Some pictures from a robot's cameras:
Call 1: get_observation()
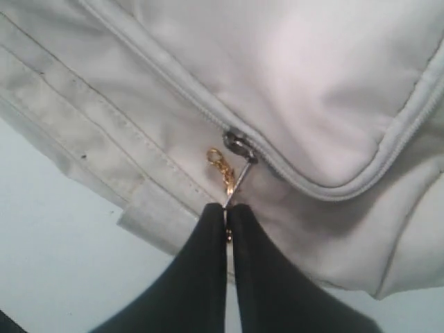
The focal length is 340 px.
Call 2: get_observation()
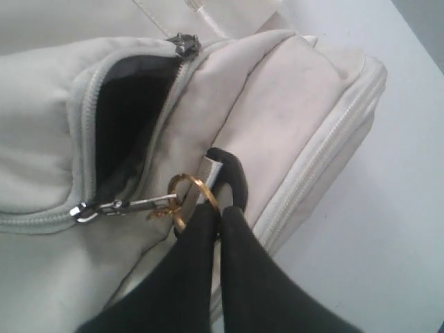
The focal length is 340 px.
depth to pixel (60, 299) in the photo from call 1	12.3 inches.
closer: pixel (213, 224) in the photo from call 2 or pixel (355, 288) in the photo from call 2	Pixel (213, 224) in the photo from call 2.
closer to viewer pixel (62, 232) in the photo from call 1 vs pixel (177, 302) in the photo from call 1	Pixel (177, 302) in the photo from call 1.
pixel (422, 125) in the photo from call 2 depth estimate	17.5 inches.
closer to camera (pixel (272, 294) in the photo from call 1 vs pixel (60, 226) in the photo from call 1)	Pixel (272, 294) in the photo from call 1.
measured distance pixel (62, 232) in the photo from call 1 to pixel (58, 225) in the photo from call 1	0.3 inches.
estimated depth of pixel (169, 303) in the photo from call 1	2.6 inches.
